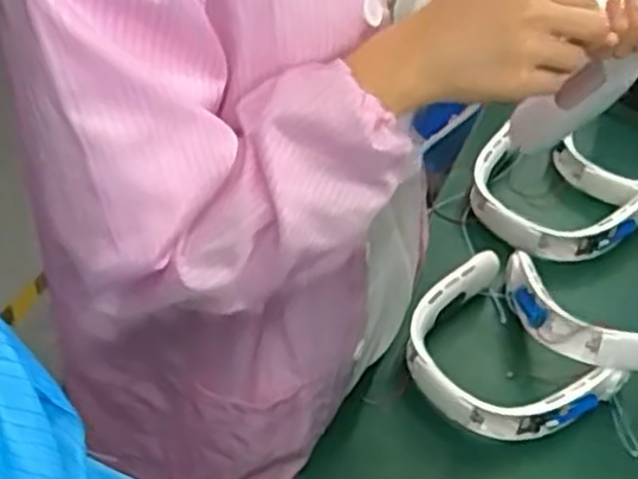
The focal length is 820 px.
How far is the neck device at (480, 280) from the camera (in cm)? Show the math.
Edges: (427, 291), (573, 423)
Real size ≈ 22.2 cm
Size in the image = √((573 − 427)² + (423 − 291)²) = 197 px
Depth = focal length × real size / size in the image = 820 × 22.2 / 197 = 92.4 cm
